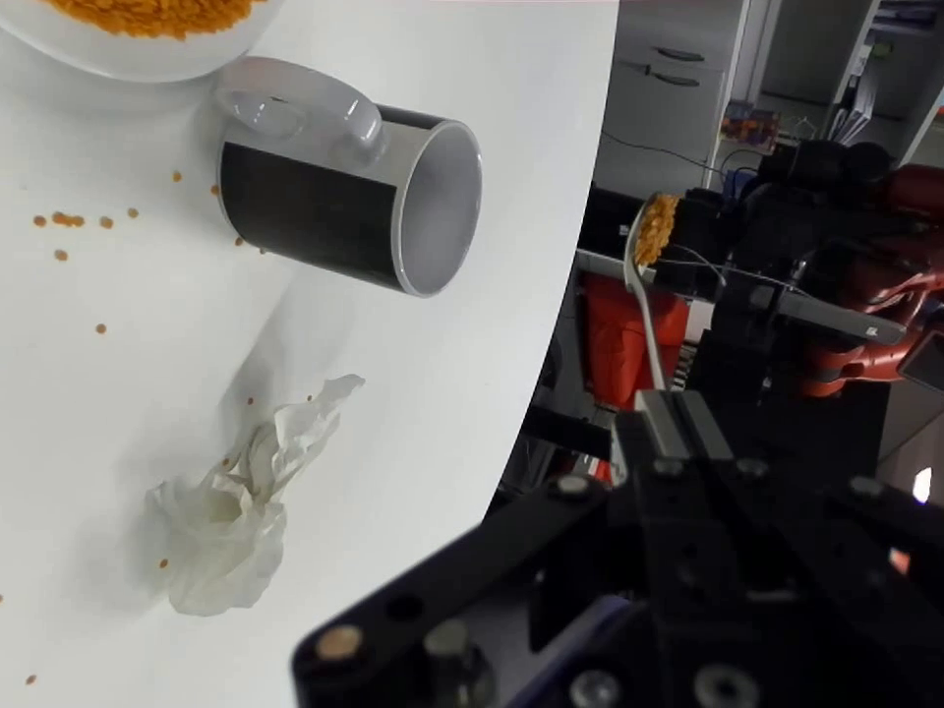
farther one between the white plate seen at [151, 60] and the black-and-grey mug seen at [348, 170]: The black-and-grey mug.
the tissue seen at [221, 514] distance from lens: 0.367 m.
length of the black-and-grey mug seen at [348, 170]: 0.128 m.
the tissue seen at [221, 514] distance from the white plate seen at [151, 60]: 0.231 m.
